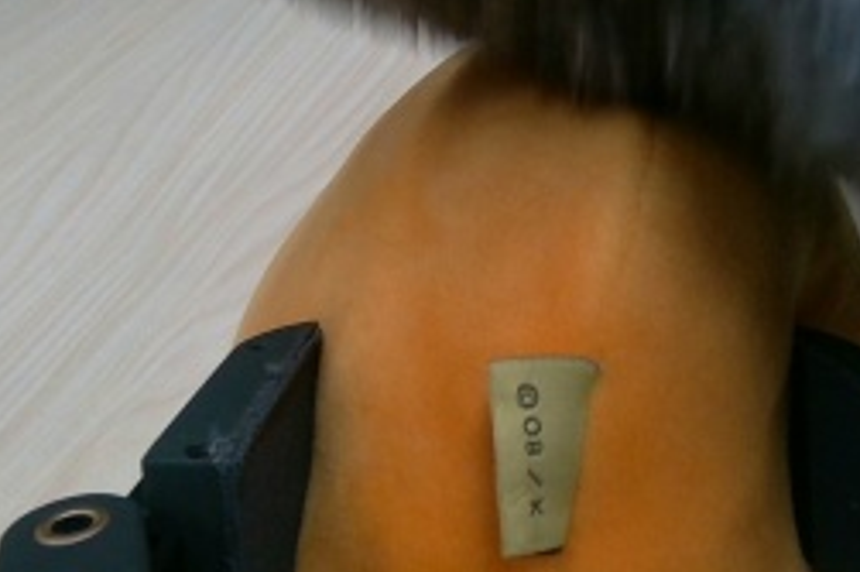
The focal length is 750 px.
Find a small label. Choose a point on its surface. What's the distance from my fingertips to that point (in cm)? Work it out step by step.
Where the fingertips would meet: at (539, 375), depth ~ 11.4 cm
Small label: at (539, 457), depth ~ 7.5 cm
Ahead = object depth - fingertip depth = 7.5 - 11.4 = -3.9 cm
Right of the fingertips ~ -0.3 cm
Down from the fingertips ~ 0.6 cm
Straight-line distance = sqrt(ahead**2 + right**2 + down**2) = sqrt((-3.9)**2 + (-0.3)**2 + 0.6**2) = 4.0 cm
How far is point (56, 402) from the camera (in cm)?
22.7
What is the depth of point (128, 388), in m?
0.227
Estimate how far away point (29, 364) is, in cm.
24.1
